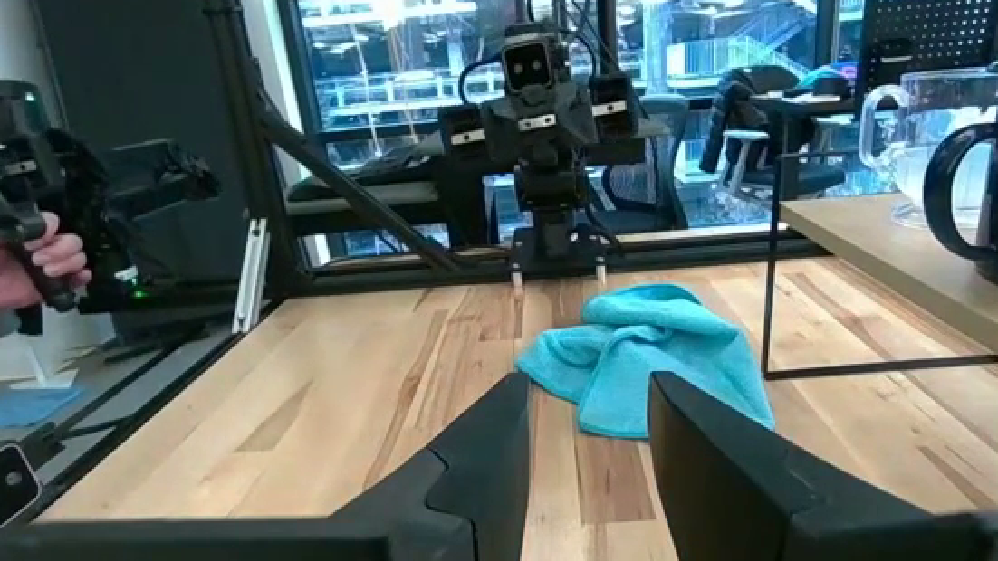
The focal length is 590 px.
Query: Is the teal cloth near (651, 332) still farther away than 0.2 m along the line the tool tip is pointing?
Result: yep
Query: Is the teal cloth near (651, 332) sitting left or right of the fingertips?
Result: right
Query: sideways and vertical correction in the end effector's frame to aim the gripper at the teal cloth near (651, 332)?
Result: right by 0.086 m / down by 0.155 m
